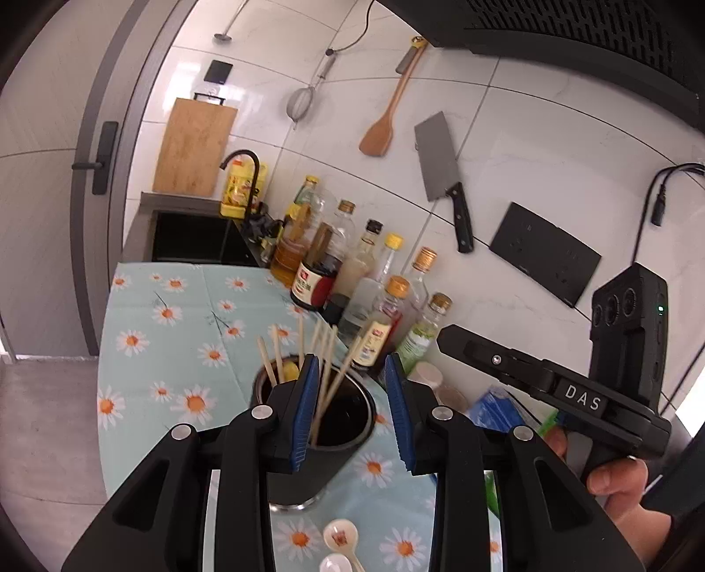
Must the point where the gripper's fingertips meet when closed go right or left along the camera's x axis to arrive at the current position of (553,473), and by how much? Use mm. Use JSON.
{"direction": "right", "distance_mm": 52}

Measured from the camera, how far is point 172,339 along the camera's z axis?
37.3 cm

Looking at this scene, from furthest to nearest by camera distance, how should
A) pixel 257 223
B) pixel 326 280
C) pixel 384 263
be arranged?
pixel 257 223, pixel 326 280, pixel 384 263

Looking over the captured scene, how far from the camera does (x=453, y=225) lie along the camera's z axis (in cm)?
45.2

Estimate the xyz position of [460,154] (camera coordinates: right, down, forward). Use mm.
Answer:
(196, -258, 428)

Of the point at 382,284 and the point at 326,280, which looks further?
the point at 326,280

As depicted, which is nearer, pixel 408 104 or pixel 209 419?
pixel 209 419

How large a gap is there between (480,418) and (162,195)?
3.766 ft

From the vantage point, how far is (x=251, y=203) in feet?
2.972

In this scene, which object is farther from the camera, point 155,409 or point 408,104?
point 408,104

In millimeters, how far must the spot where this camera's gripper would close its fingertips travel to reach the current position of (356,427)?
140

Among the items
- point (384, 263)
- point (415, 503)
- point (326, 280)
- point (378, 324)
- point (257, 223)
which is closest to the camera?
point (415, 503)

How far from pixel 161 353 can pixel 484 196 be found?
1.922 feet

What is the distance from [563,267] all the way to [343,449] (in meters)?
0.366

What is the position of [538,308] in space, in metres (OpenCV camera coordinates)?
(0.275, 0.022, 0.341)

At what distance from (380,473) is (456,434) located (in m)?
0.336

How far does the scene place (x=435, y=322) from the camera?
1.409 feet

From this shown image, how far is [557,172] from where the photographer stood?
30.0 cm

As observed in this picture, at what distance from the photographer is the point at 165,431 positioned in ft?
0.804

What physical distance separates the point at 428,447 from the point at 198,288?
57.7cm

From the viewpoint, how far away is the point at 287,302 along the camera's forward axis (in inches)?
24.29

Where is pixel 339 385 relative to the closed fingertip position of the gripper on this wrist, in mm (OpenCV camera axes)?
(-14, 54, 125)

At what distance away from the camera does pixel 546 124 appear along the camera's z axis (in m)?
0.297

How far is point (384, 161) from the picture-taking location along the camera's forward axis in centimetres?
56.9

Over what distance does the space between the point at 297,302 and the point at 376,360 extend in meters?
0.240

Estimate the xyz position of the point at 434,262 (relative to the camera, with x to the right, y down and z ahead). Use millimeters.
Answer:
(146, -57, 482)

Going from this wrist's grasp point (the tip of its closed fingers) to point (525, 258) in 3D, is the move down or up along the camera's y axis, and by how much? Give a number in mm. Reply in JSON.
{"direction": "up", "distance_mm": 88}
